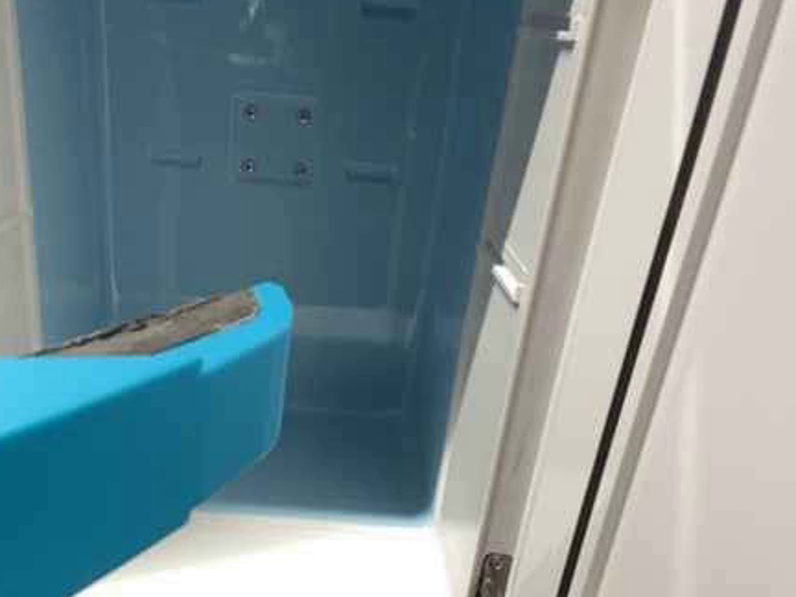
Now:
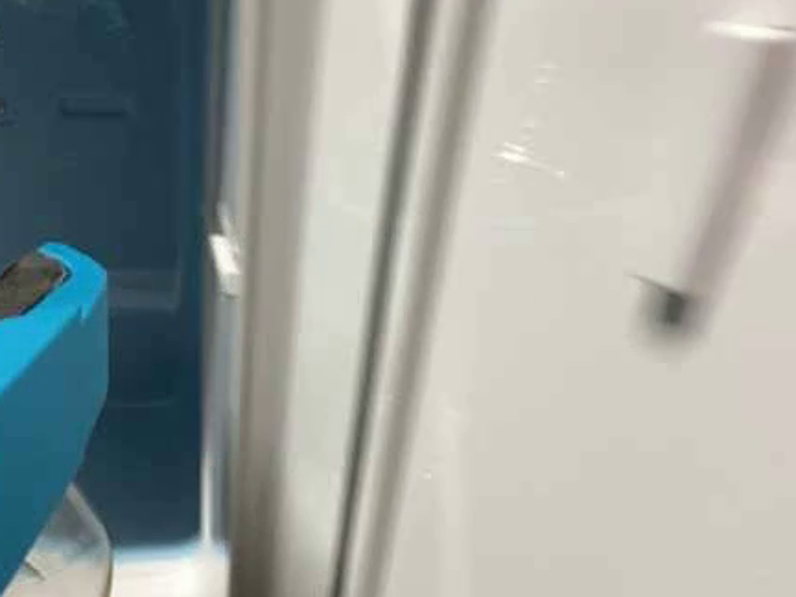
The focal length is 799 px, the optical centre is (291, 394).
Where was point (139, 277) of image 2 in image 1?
[384, 307]
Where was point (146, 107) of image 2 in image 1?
[411, 175]
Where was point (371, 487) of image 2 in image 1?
[621, 442]
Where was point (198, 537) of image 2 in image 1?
[427, 514]
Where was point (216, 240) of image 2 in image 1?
[498, 269]
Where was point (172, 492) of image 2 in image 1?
[403, 480]
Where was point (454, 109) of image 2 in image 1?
[715, 186]
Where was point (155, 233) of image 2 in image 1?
[403, 273]
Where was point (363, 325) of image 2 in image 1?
[629, 326]
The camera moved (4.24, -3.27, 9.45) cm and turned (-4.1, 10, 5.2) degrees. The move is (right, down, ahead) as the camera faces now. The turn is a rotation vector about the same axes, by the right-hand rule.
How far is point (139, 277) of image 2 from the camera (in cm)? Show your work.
In image 1: (384, 307)
Lens distortion: small
Corrected for the turn = (384, 307) rotated by (4.1, -10, -5.2) degrees = (234, 247)
Parallax in x = 234 - 139 = 95 px
Pixels from centre = 234 - 291 = -57 px
Depth = (focal length · move right - pixels from centre · move ahead) / parallax = (799 · 4.24 - (-57) · 9.45) / 95 = (3387.76 - (-538.65)) / 95 = 3926.41 / 95 = 41.3 cm
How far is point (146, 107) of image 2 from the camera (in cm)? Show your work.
In image 1: (411, 175)
Lens distortion: small
Corrected for the turn = (411, 175) rotated by (4.1, -10, -5.2) degrees = (249, 111)
Parallax in x = 249 - 146 = 103 px
Pixels from centre = 249 - 291 = -42 px
Depth = (focal length · move right - pixels from centre · move ahead) / parallax = (799 · 4.24 - (-42) · 9.45) / 103 = (3387.76 - (-396.9)) / 103 = 3784.66 / 103 = 36.7 cm
